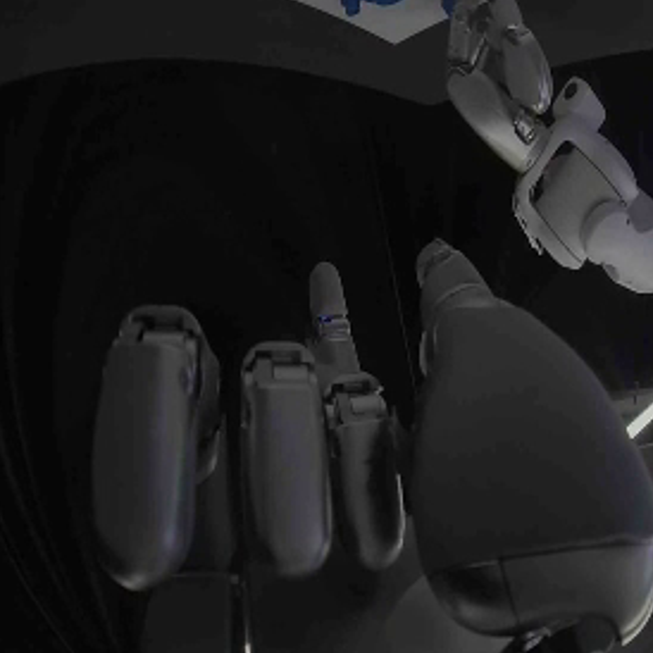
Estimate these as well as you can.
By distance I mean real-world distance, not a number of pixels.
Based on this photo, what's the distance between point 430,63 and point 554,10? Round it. 9 inches.
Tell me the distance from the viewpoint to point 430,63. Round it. 19 inches.
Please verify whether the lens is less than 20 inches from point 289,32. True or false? True.
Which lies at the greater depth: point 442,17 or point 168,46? Point 442,17.
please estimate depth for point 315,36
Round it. 14 inches.
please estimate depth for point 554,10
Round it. 12 inches.
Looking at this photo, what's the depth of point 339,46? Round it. 15 inches.
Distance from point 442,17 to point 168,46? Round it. 13 inches.
